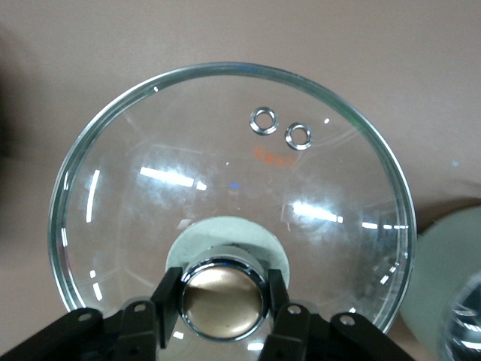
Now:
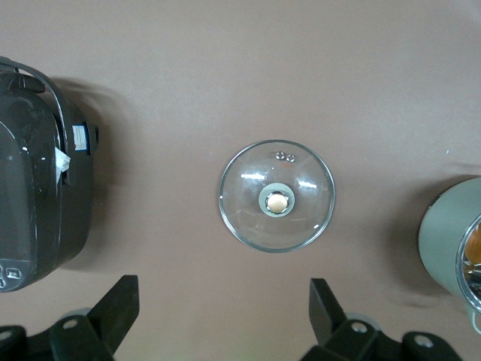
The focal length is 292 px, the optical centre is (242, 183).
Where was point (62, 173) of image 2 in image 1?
out of view
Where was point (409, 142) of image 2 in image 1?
[404, 145]
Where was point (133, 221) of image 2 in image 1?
[31, 208]
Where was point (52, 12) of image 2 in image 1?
out of view
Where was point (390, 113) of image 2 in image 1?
[383, 101]
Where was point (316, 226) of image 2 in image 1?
hidden
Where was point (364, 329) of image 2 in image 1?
on the gripper
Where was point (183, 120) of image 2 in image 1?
[98, 80]
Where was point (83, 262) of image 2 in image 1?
out of view
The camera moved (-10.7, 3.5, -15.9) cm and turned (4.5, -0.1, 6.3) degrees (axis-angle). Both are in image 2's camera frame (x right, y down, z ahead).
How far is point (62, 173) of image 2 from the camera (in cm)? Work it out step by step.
Match in image 1: out of view, so can't triangulate
Depth ≈ 47.7 cm
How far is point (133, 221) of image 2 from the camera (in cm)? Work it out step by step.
Match in image 1: (31, 208)
Lens distortion: small
Corrected for the turn = (31, 208) rotated by (-4.5, 0.1, -6.3) degrees = (34, 255)
Disparity in x = 34 - 133 = -99 px
Pixels from centre = 34 - 242 = -208 px
Depth = (focal length * move right - pixels from centre * move ahead) / disparity = (292 * (-10.7) - (-208) * (-15.9)) / (-99) = (-3124.4 - 3307.2) / (-99) = -6431.6 / (-99) = 65.0 cm
